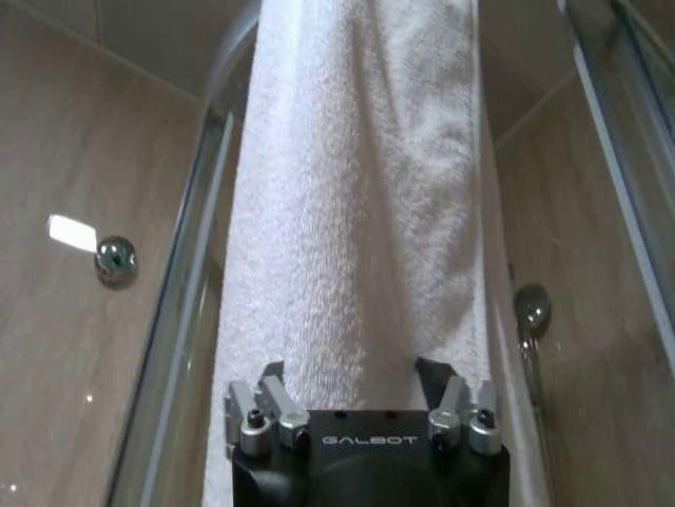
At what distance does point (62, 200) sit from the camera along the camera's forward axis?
764mm

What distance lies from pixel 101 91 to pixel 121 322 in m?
0.448

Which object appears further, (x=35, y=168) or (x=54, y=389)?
(x=35, y=168)

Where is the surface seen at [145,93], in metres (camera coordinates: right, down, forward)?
(-0.519, -0.328, 0.915)

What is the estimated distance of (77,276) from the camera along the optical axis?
748mm

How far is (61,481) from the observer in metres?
0.645

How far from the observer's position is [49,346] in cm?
69.5

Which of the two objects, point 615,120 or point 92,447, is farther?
point 92,447

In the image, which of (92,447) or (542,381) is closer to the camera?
(92,447)

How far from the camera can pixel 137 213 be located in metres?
0.819

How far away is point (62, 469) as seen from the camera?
65.0cm

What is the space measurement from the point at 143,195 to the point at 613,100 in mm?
900

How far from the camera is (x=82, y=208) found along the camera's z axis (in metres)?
0.777

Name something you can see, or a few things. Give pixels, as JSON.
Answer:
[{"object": "towel", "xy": [359, 211]}]

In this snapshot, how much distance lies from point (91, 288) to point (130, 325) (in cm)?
10.2

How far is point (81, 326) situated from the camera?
0.729m

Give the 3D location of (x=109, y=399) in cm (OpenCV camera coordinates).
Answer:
(-48.0, 22.0, 71.3)

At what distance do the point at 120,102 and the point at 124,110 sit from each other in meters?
0.017
